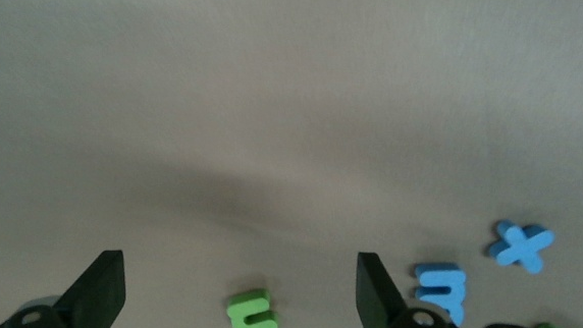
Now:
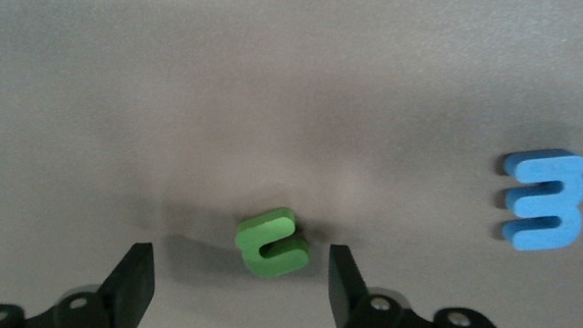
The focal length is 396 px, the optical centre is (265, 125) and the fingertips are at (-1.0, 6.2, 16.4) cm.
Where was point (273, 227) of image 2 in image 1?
[254, 304]
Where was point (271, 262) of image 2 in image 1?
[252, 327]
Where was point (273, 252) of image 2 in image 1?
[253, 321]
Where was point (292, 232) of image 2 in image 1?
[267, 308]
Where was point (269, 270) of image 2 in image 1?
out of view
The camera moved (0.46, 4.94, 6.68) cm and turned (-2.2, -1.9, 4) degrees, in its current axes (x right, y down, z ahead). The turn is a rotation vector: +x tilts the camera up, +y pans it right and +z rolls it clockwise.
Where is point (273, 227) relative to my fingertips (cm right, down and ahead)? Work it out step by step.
In image 1: (254, 304)
Lens distortion: small
Corrected for the turn = (254, 304) rotated by (2.2, 1.9, -4) degrees = (279, 286)
Shift in y = 286 - 227 = 59 px
Pixels from centre = 286 - 125 = 161 px
Depth = (focal length * move down - pixels from centre * move ahead) / shift = (396 * 4.94 - 161 * 6.68) / 59 = (1956.24 - 1075.48) / 59 = 880.76 / 59 = 14.9 cm
Right of the camera = (x - centre x) * depth / focal length = (273 - 265) * 14.9 / 396 = 0.3 cm
Down from the camera = (y - centre y) * depth / focal length = (227 - 125) * 14.9 / 396 = 3.8 cm
Offset = (right, down, depth) - fingertips = (0.3, 3.8, 14.9) - (-1.0, 6.2, 16.4) = (1.3, -2.4, -1.5) cm
Between the fingers? no
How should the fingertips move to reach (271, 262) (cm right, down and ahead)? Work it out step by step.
In image 1: (252, 327)
Lens distortion: small
Corrected for the turn = (252, 327) rotated by (2.2, 1.9, -4) degrees = (279, 308)
Shift in y = 308 - 262 = 46 px
Pixels from centre = 308 - 125 = 183 px
Depth = (focal length * move down - pixels from centre * move ahead) / shift = (396 * 4.94 - 183 * 6.68) / 46 = (1956.24 - 1222.44) / 46 = 733.8 / 46 = 16.0 cm
Right of the camera = (x - centre x) * depth / focal length = (271 - 265) * 16.0 / 396 = 0.2 cm
Down from the camera = (y - centre y) * depth / focal length = (262 - 125) * 16.0 / 396 = 5.5 cm
Offset = (right, down, depth) - fingertips = (0.2, 5.5, 16.0) - (-1.0, 6.2, 16.4) = (1.2, -0.7, -0.4) cm
Between the fingers? yes
